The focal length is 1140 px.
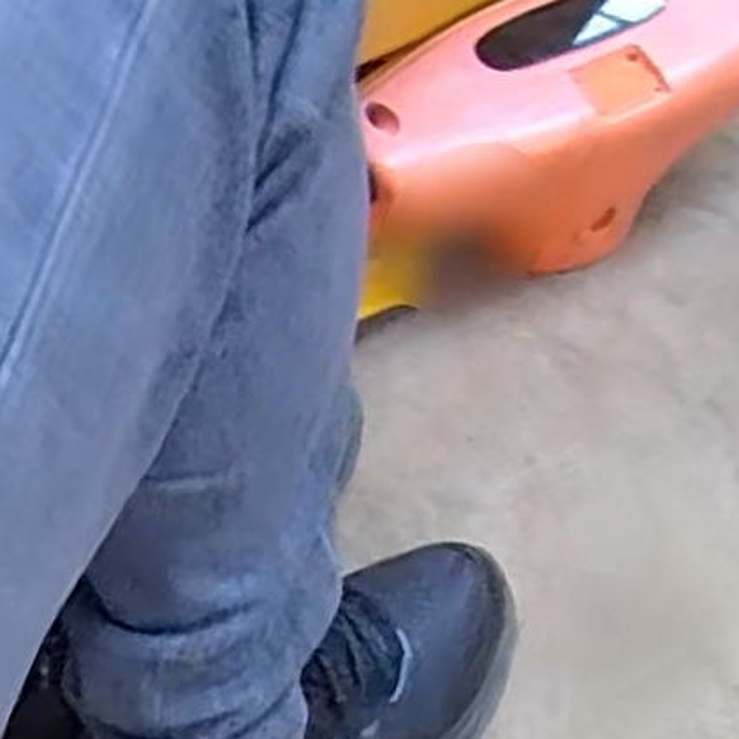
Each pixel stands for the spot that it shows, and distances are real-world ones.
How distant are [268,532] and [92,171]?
16.7cm

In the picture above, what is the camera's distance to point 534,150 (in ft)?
2.104

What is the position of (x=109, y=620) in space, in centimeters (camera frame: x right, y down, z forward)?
(-9.4, 9.1, 40.9)

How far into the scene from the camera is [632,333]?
713 mm

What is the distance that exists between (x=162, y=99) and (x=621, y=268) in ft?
1.647

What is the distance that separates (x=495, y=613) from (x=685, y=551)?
127 millimetres

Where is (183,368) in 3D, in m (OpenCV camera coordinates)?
(-0.053, 0.000, 0.323)

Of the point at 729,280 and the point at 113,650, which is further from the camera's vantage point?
the point at 729,280

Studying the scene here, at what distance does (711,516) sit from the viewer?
65.3 centimetres

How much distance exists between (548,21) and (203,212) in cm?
42.9

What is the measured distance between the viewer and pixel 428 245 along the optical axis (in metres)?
0.699

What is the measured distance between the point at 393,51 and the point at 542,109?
8.7 cm

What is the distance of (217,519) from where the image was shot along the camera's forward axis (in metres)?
0.374

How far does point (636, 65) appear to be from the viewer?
0.619 meters

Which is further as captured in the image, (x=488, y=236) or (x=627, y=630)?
(x=488, y=236)

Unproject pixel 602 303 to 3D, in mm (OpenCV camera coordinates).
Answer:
(145, -41, 722)

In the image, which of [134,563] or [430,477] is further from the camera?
[430,477]

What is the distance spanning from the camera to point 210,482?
35.8 cm

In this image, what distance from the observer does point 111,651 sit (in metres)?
0.413

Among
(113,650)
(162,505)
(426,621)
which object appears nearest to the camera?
(162,505)

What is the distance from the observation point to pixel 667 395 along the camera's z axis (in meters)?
0.698

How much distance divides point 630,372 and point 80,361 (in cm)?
49.5

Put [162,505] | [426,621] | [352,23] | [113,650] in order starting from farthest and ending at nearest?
[426,621] > [113,650] > [162,505] > [352,23]
